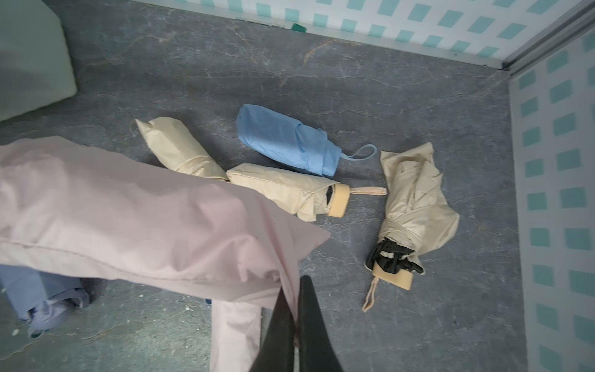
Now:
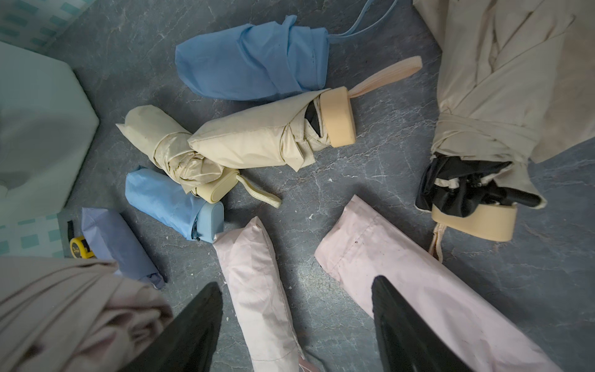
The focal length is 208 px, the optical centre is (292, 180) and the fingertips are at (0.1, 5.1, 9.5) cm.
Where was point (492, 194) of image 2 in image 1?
[405, 264]
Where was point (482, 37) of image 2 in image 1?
[409, 193]
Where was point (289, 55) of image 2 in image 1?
[324, 154]
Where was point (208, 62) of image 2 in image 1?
[266, 127]
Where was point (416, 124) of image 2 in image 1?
[371, 218]
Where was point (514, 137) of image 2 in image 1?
[416, 240]
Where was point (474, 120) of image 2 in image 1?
[403, 227]
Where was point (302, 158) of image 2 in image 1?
[312, 216]
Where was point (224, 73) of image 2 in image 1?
[275, 140]
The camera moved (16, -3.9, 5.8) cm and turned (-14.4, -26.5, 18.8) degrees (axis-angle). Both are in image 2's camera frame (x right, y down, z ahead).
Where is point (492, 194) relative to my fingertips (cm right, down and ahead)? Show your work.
Match in image 1: (405, 264)
Lens distortion: small
Corrected for the turn = (405, 264) rotated by (14.4, 26.5, -18.8) degrees = (600, 157)
Shift in x = 600 - 492 = 108 px
Pixels from centre = 600 - 292 = 308 px
Depth = (focal length · move right - pixels from centre · move ahead) / shift = (208 · 16 - 308 · 5.8) / 108 = (3328 - 1786.4) / 108 = 1541.6 / 108 = 14.3 cm
Right of the camera = (x - centre x) · depth / focal length = (492 - 292) · 14.3 / 208 = 13.8 cm
Down from the camera = (y - centre y) · depth / focal length = (194 - 180) · 14.3 / 208 = 1.0 cm
From the fingertips = (right, down, depth) - fingertips = (13.8, 1.0, 14.3) - (0.1, 5.1, 9.5) = (13.7, -4.1, 4.8) cm
Would closing now pinch that exact spot? no
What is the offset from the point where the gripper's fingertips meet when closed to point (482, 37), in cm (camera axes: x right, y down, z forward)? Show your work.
Match in image 1: (409, 193)
Lens distortion: small
Corrected for the turn = (409, 193) rotated by (14.4, 26.5, -18.8) degrees = (596, 46)
Shift in x = 596 - 482 = 114 px
Pixels from centre = 596 - 292 = 304 px
Depth = (focal length · move right - pixels from centre · move ahead) / shift = (208 · 16 - 304 · 5.8) / 114 = (3328 - 1763.2) / 114 = 1564.8 / 114 = 13.7 cm
Right of the camera ≈ 12.6 cm
Down from the camera ≈ -8.7 cm
From the fingertips = (right, down, depth) - fingertips = (12.6, -8.7, 13.7) - (0.1, 5.1, 9.5) = (12.5, -13.8, 4.2) cm
Would closing now pinch that exact spot? no
